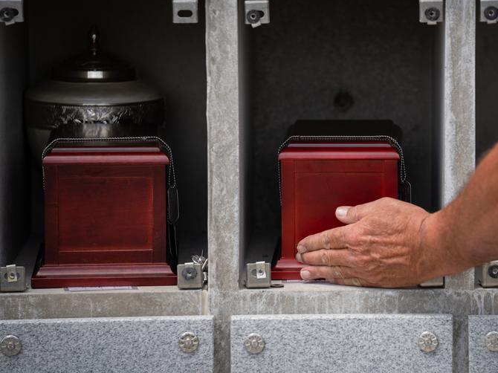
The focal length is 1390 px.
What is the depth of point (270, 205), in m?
2.242
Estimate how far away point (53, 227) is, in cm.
188.1
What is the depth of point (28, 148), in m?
2.089
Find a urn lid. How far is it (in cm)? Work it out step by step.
Position in the image: (94, 66)
Endpoints: (55, 67), (133, 67)
Apparent span = 133 − 55 = 78 px
Physical span ≈ 11.5 cm
Distance from the camera = focal length × physical span / apparent span = 1390 × 11.5 / 78 = 204.9 cm
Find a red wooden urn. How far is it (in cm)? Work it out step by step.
Position in the image: (329, 181)
Endpoints: (271, 273), (381, 123)
Apparent span = √((381 − 271)² + (273 − 123)²) = 186 px
Physical span ≈ 25.6 cm
Distance from the camera = focal length × physical span / apparent span = 1390 × 25.6 / 186 = 191.3 cm
